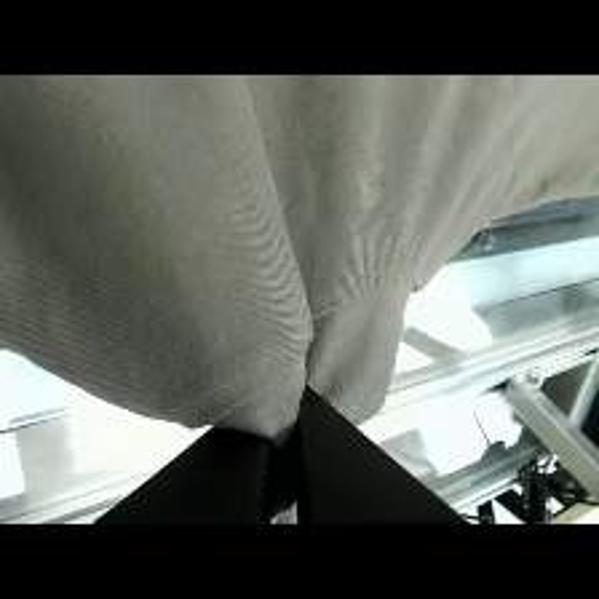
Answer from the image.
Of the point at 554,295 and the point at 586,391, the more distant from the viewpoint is the point at 586,391.
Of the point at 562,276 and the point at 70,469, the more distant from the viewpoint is the point at 562,276.
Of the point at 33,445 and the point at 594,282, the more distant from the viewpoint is the point at 594,282.
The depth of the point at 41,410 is 274 mm.
